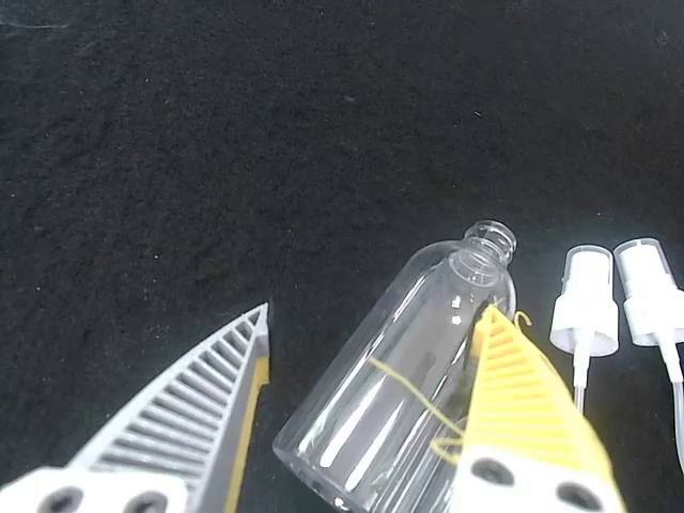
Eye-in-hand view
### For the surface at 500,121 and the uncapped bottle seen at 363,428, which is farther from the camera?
the surface at 500,121

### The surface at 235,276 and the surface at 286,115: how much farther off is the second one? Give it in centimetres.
roughly 4.3 centimeters

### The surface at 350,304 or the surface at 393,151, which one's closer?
the surface at 350,304

